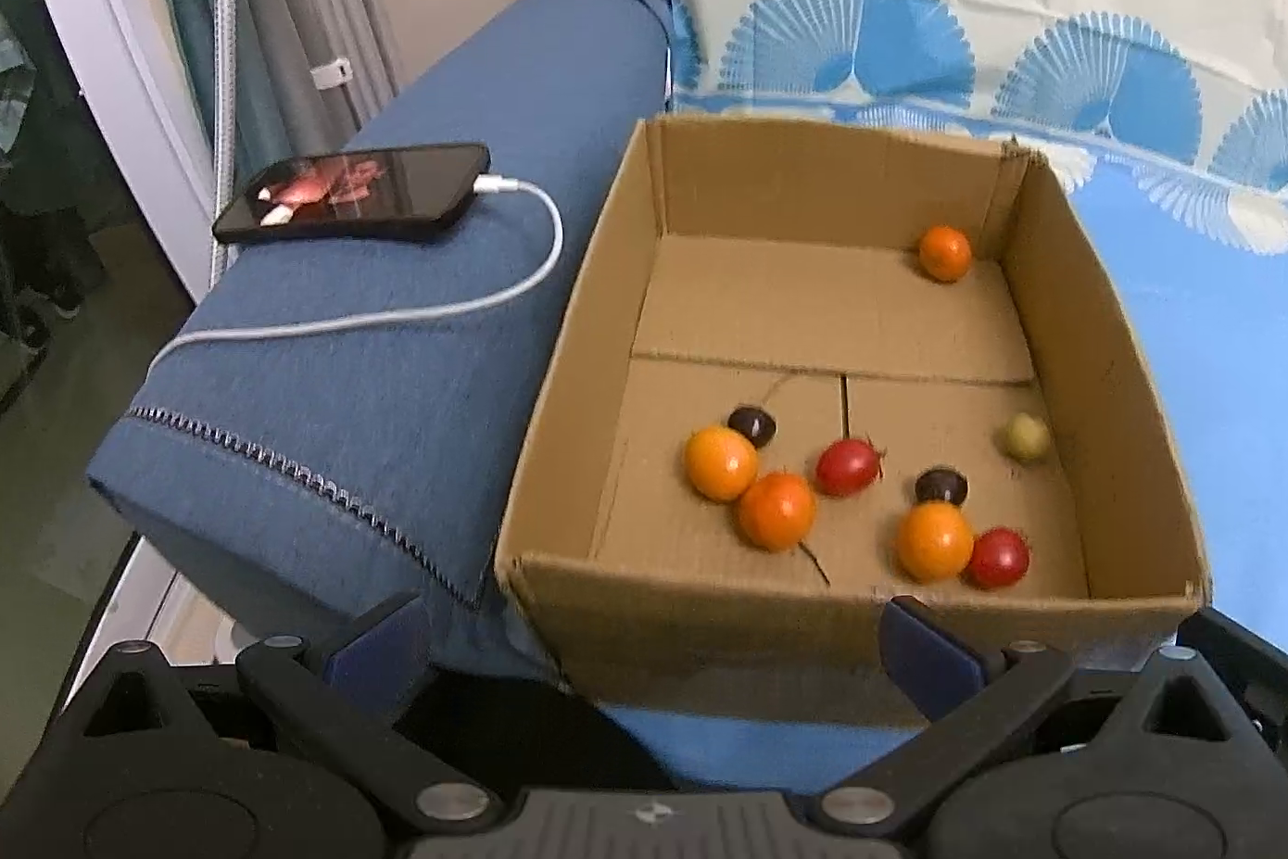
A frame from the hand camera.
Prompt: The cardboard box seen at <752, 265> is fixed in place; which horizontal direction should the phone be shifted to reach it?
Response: right

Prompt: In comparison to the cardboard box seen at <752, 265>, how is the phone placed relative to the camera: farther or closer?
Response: closer

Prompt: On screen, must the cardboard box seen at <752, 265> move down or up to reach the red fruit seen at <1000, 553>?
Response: down

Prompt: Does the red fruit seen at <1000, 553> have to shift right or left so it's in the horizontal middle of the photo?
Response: left

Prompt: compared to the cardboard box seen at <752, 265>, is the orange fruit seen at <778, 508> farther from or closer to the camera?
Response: closer

